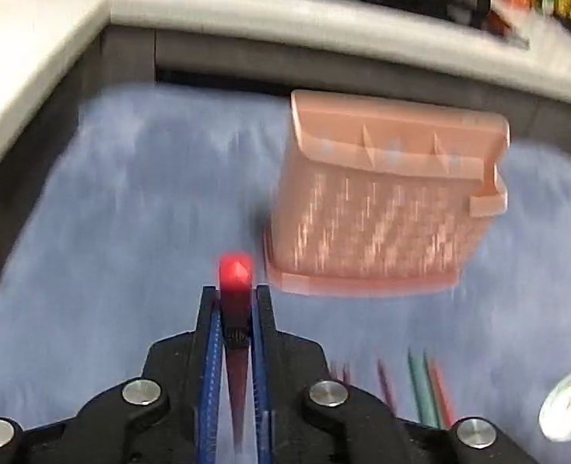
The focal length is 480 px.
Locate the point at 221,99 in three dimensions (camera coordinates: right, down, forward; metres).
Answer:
(-0.079, -0.165, 0.580)

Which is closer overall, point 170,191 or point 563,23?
point 170,191

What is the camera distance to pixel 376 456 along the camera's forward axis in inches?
2.66

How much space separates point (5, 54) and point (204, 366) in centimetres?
55.4

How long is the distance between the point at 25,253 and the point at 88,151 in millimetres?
147

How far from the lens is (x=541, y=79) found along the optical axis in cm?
75.4

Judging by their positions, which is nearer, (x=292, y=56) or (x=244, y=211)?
(x=244, y=211)

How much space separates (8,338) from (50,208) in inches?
5.58

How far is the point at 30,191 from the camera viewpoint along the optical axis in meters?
0.53

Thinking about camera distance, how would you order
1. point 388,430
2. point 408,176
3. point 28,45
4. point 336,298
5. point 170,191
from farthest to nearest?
point 28,45
point 170,191
point 336,298
point 408,176
point 388,430

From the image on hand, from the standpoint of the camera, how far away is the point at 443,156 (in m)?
0.39

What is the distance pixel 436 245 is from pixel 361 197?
9.3cm

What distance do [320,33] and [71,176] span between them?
455mm

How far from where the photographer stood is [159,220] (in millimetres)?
430

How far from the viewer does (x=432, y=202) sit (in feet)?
1.12

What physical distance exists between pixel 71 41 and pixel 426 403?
578mm

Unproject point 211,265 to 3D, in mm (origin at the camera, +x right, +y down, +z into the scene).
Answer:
(-63, 29, 408)

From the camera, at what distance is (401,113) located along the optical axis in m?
0.36

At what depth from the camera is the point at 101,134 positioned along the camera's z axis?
0.49m

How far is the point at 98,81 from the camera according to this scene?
731mm

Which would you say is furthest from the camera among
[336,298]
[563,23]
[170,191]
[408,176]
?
[563,23]

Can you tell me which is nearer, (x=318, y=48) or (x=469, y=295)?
(x=469, y=295)

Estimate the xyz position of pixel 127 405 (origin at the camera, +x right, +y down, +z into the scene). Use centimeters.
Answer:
(-2.6, 3.0, 7.5)
